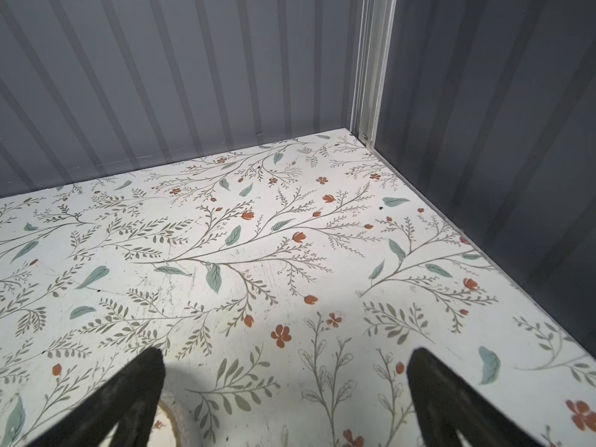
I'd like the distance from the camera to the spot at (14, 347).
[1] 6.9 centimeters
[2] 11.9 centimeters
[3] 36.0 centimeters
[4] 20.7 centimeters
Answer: 4
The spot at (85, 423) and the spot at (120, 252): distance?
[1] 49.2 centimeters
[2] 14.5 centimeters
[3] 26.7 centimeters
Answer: 3
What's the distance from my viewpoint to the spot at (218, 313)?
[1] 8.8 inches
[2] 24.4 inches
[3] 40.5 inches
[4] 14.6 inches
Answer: 1
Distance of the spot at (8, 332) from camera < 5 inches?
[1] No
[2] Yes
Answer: 1
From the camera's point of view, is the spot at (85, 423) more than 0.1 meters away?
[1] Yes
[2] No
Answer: 2
